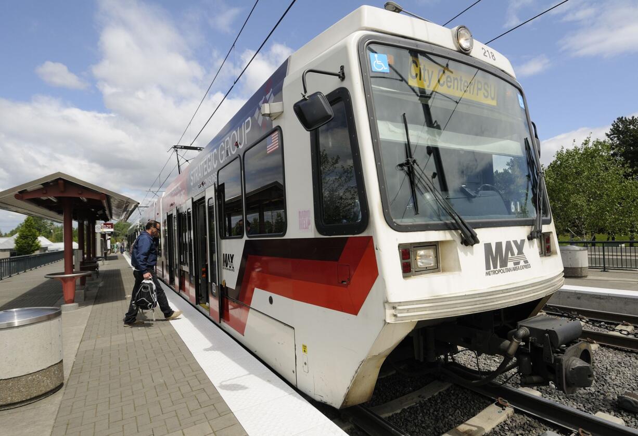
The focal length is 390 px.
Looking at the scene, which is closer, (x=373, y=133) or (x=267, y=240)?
(x=373, y=133)

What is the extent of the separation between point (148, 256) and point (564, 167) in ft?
112

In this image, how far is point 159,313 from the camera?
27.3 feet

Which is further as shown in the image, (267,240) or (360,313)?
(267,240)

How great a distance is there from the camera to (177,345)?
5641mm

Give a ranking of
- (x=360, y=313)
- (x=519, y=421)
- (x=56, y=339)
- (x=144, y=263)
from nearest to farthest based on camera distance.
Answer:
(x=360, y=313) → (x=519, y=421) → (x=56, y=339) → (x=144, y=263)

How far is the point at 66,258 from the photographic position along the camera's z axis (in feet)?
31.2

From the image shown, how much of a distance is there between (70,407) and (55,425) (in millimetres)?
361

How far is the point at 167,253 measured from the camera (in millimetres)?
11930

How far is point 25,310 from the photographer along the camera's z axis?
4258mm

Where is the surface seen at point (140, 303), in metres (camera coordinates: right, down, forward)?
(-3.16, 1.51, 6.92)

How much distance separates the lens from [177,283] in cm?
1034

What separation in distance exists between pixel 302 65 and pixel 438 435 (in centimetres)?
343

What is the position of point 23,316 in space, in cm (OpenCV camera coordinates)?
(-306, 101, 404)

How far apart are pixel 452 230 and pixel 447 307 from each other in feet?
1.90

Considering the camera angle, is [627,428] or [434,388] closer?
[627,428]

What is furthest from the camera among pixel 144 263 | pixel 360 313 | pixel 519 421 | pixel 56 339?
pixel 144 263

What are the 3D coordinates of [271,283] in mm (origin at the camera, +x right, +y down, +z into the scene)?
(-489, 671, 4016)

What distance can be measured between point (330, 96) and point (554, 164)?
36.7 metres

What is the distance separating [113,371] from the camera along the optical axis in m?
4.69

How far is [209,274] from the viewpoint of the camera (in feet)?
21.5

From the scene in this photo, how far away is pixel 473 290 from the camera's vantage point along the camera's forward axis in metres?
2.85

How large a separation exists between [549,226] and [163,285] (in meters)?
11.9
